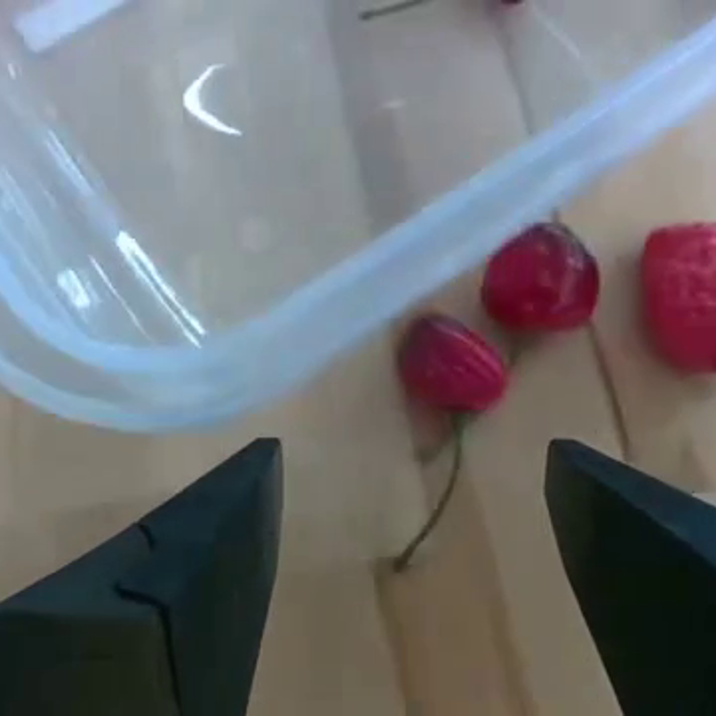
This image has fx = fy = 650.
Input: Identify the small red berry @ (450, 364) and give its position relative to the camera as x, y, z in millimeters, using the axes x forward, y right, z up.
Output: (133, 16, -1)
